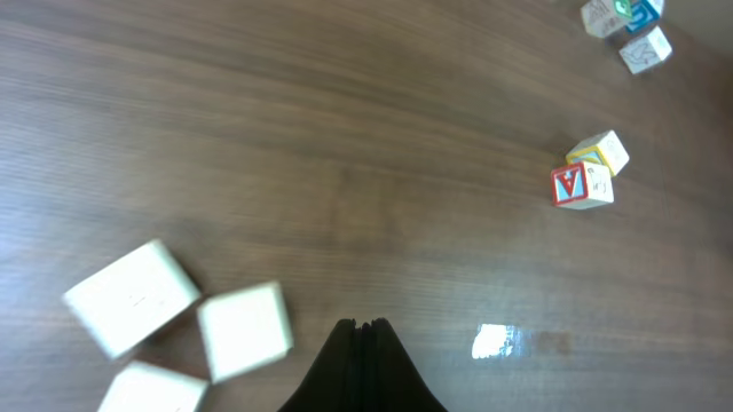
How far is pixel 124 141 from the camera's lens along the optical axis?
17.4cm

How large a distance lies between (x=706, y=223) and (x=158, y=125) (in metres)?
0.515

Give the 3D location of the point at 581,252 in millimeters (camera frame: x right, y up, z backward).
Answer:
(172, -36, -297)

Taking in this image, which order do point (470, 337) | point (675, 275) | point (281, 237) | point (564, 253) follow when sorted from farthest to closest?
point (675, 275)
point (564, 253)
point (470, 337)
point (281, 237)

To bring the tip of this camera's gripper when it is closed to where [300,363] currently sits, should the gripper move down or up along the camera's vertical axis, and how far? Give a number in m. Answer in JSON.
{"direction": "down", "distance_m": 0.045}

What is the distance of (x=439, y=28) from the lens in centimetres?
28.1

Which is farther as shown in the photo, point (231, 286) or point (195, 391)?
point (231, 286)

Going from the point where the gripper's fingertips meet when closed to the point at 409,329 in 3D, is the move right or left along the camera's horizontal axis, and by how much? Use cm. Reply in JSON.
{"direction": "right", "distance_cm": 2.6}

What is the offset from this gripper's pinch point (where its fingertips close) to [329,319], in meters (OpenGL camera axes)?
(-0.019, -0.026, -0.103)

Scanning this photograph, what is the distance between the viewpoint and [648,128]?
38.4 centimetres

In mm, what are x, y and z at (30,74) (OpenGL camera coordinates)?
(-150, 59, -164)

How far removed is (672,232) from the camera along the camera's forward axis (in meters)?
0.362

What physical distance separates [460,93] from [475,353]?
0.182 metres

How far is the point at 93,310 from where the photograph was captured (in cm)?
13.1

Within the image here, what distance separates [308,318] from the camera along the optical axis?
193mm

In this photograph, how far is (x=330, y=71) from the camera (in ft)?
0.760

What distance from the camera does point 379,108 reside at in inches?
9.52

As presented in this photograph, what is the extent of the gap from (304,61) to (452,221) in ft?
0.455

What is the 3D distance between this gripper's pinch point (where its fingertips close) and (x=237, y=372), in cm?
8.0

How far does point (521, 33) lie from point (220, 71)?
26.1 cm

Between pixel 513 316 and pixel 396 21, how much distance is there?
22.2 cm

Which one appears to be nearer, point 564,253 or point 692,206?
point 564,253

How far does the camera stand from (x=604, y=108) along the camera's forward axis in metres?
0.356

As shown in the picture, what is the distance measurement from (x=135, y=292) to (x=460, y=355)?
0.592 feet

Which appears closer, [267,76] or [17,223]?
[17,223]

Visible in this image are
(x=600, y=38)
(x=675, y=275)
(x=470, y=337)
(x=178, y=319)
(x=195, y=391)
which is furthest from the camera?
(x=600, y=38)

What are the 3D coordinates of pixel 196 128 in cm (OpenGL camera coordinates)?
(-8.7, 4.0, -19.0)
